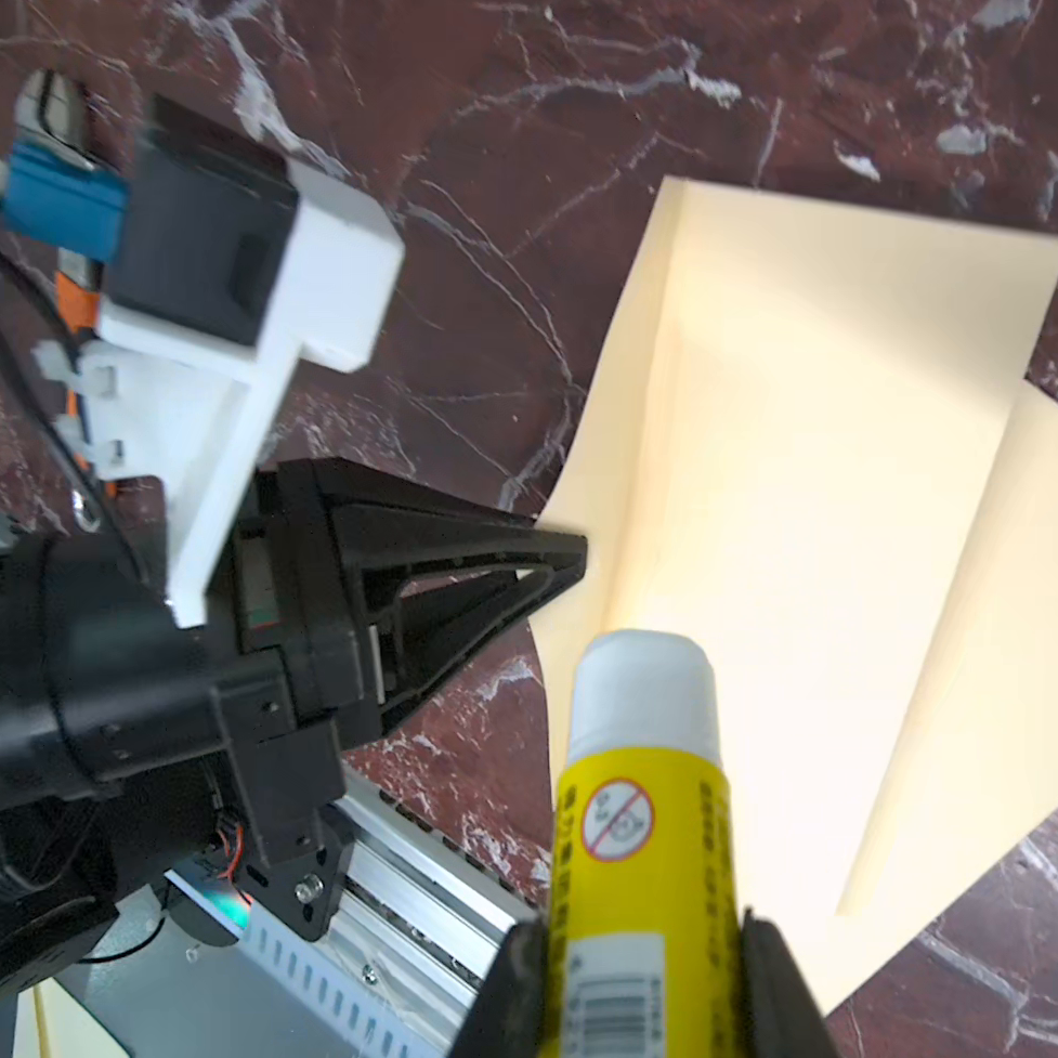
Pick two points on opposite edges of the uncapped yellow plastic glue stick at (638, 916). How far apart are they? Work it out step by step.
True size: about 2.2 cm
Endpoints: (550, 916), (736, 916)
Size in the image = 736 - 550 = 186 px
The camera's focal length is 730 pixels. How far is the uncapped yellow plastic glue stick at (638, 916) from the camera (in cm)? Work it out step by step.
Distance = focal length * true size / size in the image = 730 * 2.2 / 186 = 8.6 cm
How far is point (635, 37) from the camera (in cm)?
23.8
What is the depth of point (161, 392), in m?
0.146
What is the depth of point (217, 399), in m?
0.148
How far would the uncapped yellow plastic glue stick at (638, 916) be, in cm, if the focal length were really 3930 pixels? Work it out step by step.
Distance = focal length * true size / size in the image = 3930 * 2.2 / 186 = 46.5 cm
